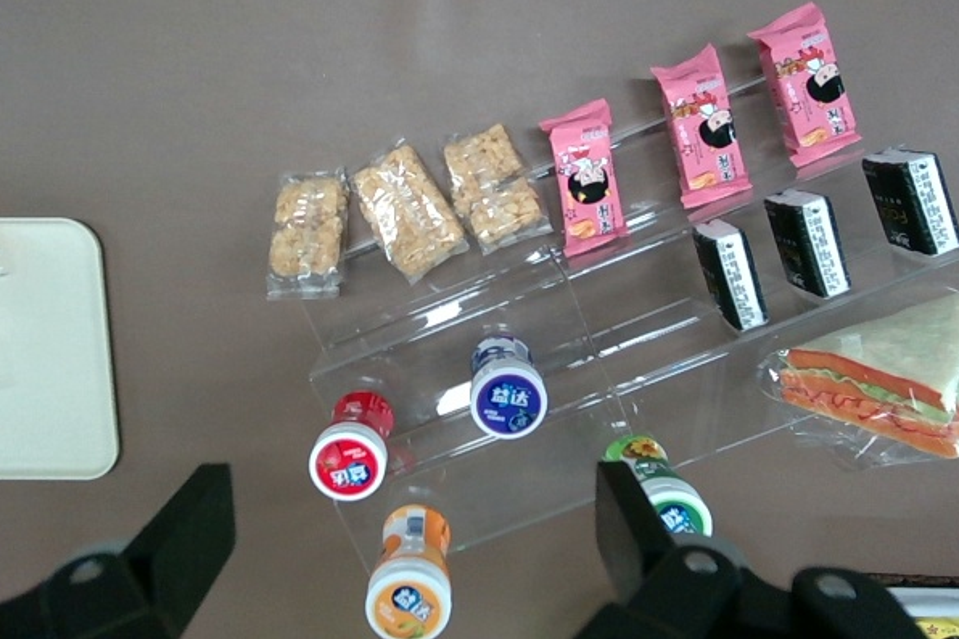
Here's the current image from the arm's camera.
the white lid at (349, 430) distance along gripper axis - 27.8 centimetres
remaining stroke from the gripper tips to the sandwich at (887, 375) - 21.6 centimetres
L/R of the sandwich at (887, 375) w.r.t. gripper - right
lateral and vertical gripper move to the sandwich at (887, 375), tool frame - 27.0 centimetres to the right, 4.8 centimetres down
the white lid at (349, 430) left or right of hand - left
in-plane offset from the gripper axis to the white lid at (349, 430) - 7.0 centimetres to the left, 10.9 centimetres down
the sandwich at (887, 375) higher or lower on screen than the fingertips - higher
